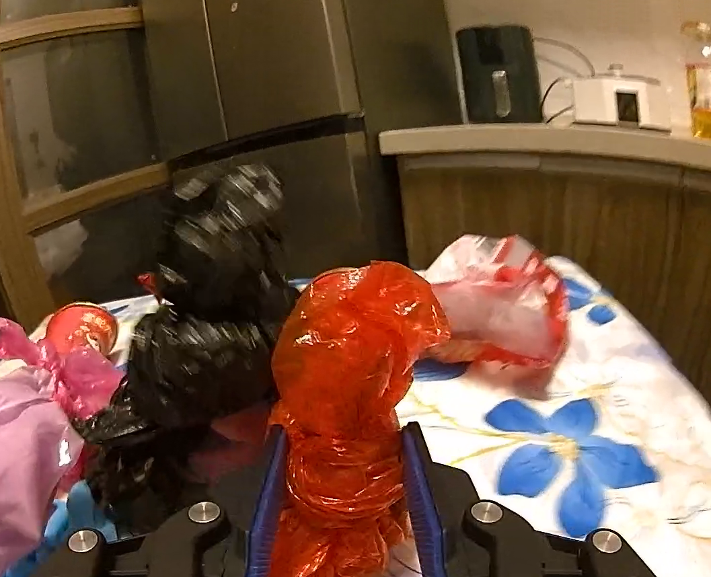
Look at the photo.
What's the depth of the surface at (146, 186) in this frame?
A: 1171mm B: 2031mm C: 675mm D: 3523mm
A
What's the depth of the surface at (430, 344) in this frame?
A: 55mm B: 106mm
B
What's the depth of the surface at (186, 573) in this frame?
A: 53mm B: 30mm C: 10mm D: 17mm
A
